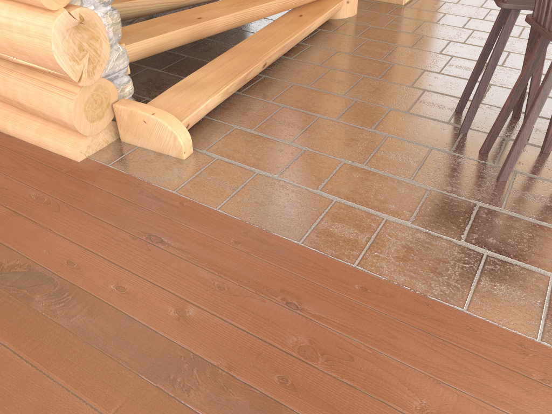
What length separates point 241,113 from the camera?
3466 millimetres

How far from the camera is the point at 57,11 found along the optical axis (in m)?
2.47

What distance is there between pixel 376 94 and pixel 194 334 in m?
2.50

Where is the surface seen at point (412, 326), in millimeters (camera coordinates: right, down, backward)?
(575, 505, -2011)

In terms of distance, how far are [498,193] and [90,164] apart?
2436 mm

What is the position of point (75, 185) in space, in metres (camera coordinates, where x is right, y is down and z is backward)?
(-1.16, -0.13, -2.78)

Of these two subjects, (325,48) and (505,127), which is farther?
(325,48)

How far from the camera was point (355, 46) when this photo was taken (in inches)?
178

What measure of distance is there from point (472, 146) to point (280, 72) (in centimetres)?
171

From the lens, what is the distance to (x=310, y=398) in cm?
176

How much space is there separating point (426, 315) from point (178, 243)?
1.22m

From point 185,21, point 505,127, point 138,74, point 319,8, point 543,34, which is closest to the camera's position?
point 543,34

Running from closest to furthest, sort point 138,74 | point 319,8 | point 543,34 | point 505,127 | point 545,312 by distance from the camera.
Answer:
point 545,312 → point 543,34 → point 505,127 → point 138,74 → point 319,8

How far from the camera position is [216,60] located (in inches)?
147

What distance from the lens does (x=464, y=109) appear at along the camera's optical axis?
353 centimetres

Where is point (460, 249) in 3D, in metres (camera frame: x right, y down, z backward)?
(0.91, 0.21, -2.38)

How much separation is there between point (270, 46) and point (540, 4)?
2090mm

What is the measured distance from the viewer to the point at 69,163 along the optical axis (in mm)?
2954

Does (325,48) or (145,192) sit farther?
(325,48)

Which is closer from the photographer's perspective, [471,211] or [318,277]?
[318,277]

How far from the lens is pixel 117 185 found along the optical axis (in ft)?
9.11

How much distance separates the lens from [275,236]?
2.44 meters

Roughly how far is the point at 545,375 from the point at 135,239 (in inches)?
75.0
